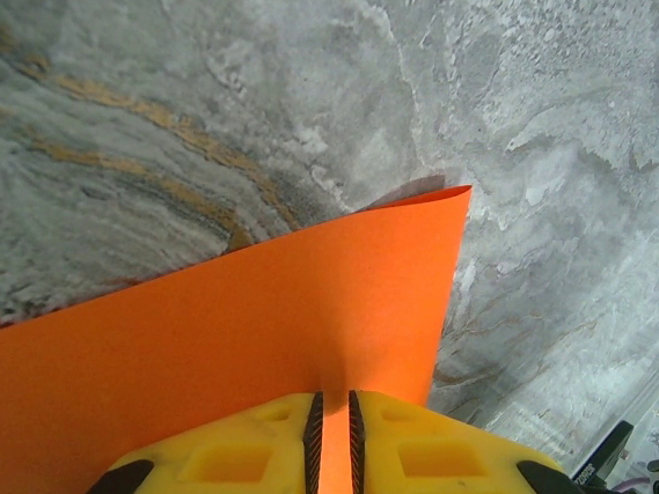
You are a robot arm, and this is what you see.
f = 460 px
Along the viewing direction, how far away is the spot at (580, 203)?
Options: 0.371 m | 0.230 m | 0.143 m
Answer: 0.143 m
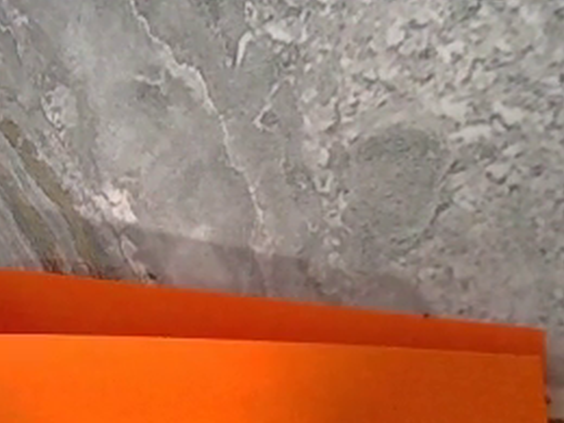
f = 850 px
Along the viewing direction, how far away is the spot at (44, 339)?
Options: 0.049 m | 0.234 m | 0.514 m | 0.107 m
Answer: 0.107 m
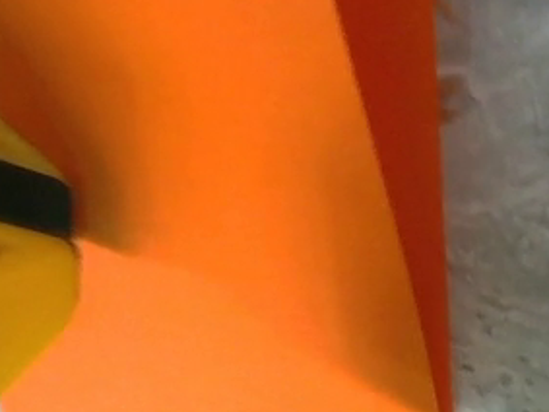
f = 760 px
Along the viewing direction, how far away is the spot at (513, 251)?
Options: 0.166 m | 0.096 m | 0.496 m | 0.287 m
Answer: 0.096 m
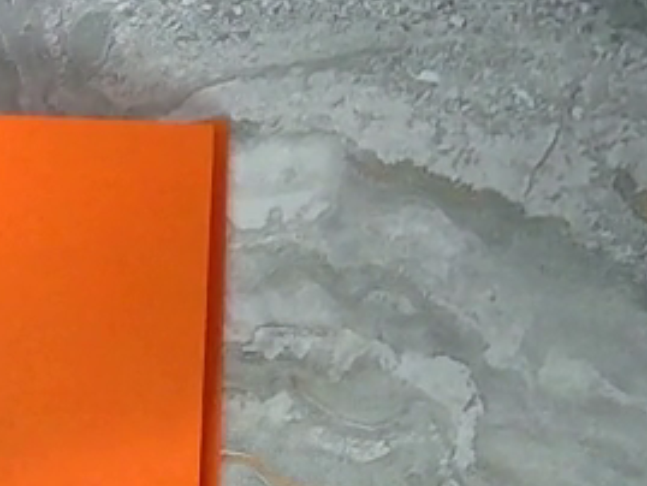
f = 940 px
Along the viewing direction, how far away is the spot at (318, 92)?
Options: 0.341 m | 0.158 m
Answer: 0.158 m
